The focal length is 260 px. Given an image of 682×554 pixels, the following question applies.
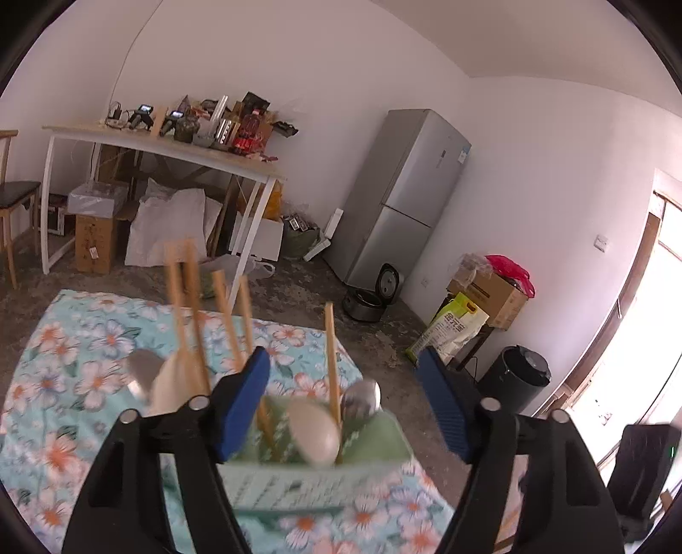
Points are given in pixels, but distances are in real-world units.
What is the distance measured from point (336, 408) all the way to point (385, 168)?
205.8 centimetres

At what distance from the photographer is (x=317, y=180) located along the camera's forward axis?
6.989ft

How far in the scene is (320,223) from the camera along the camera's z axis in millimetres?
2333

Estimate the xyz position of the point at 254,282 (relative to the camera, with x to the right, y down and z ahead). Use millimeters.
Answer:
(-543, -28, 1592)

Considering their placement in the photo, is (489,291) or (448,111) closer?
(489,291)

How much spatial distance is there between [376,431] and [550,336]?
166.9cm

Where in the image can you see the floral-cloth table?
[64, 362]

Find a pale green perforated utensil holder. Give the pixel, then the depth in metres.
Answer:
(299, 482), 0.144 metres

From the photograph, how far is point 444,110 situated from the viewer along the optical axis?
2.10 metres

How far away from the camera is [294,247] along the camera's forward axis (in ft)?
6.79

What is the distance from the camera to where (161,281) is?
114.7 centimetres

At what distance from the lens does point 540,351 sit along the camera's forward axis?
1284mm

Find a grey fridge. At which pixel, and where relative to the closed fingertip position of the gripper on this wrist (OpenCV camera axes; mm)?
(409,192), offset (530, -765, 1752)

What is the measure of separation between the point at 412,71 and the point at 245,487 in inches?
114.28

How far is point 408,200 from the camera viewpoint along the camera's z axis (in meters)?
1.92

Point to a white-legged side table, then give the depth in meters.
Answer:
(171,149), 0.716 meters

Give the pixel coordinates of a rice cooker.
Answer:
[371, 298]

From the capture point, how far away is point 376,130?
206.6cm

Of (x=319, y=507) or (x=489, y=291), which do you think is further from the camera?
(x=489, y=291)

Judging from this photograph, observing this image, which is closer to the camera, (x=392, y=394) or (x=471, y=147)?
(x=392, y=394)

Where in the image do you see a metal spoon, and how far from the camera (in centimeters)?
[362,399], 20.6 centimeters

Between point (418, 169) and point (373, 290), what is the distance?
3.516ft

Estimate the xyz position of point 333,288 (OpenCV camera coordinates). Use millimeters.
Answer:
(-61, 12, 2020)
